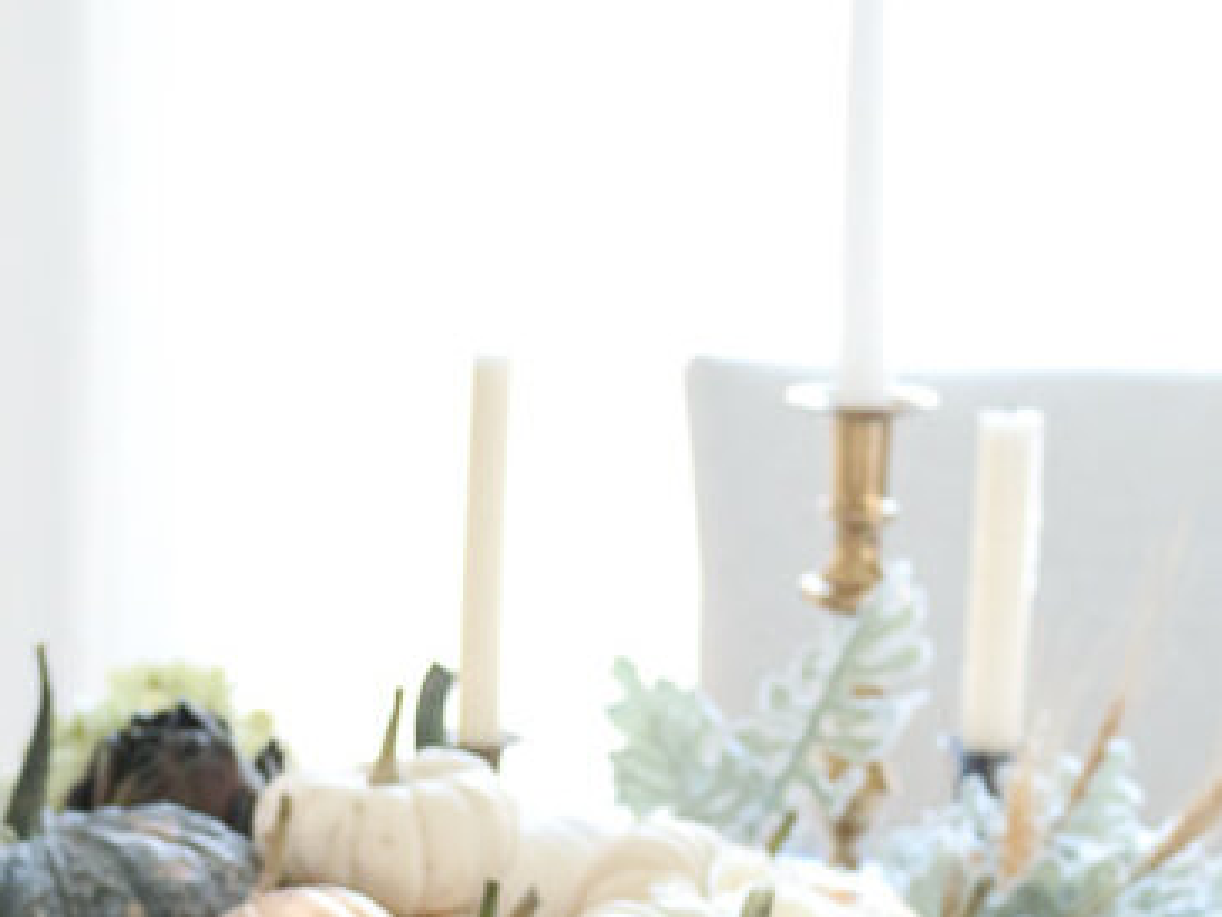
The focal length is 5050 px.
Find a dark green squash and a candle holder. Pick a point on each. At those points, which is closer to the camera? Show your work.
Dark green squash: pixel (48, 871), depth ≈ 185.0 cm
Candle holder: pixel (854, 485), depth ≈ 207.7 cm
Depths: 185.0 < 207.7
Answer: dark green squash
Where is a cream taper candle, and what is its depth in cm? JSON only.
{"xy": [864, 156], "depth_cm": 204.1}
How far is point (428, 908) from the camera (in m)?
1.843
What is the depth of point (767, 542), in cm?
275.1
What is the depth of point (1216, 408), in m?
2.656
